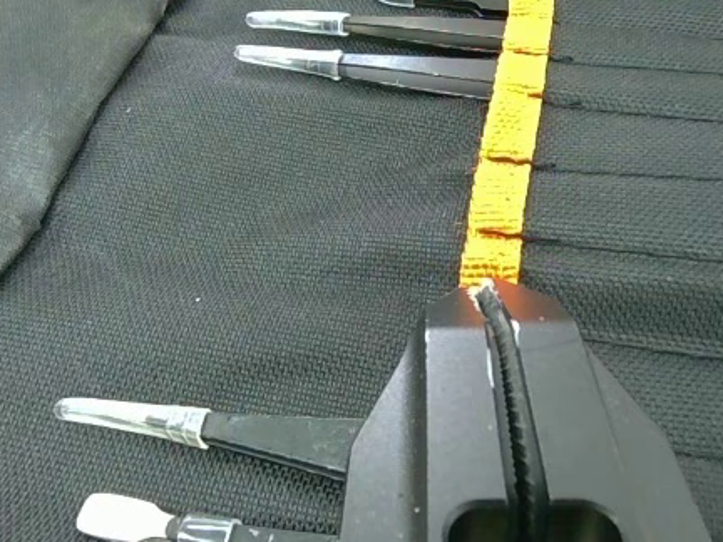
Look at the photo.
(1) Looking at this photo, what's the depth of the open tool roll at pixel (687, 196)? Answer in millimetres. A rough figure will do. Tell me briefly.
Solution: Roughly 108 mm.
(2) what is distance of the surface at (343, 265) to the camera
Answer in millimetres. A rough figure will do. Tell me briefly.
Solution: It's about 116 mm away.
(3) Which is farther from the spot the photo was taken from, the surface at (215, 464) or the surface at (101, 62)? Tell me briefly.
Solution: The surface at (101, 62), I'd say.
